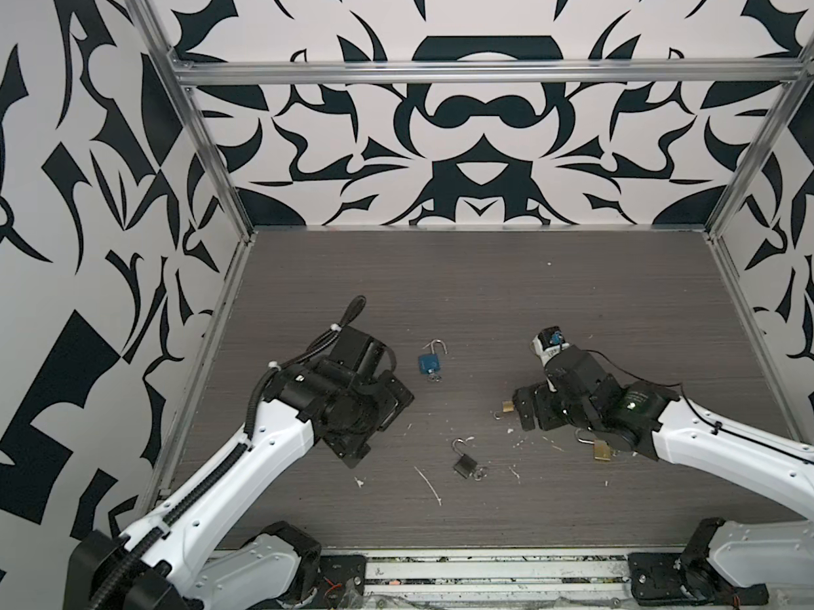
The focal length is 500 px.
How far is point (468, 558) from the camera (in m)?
0.79
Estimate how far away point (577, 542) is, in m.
0.80
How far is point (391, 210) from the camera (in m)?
1.24
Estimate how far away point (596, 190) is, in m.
1.21
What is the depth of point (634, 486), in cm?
85.4
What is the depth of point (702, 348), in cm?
103.7
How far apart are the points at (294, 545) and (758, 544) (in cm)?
57.5
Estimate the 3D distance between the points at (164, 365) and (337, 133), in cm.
58.3
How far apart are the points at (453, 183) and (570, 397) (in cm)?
67.3
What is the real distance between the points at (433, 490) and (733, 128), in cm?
96.7
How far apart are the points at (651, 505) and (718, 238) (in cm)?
75.6
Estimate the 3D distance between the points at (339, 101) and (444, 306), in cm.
48.3
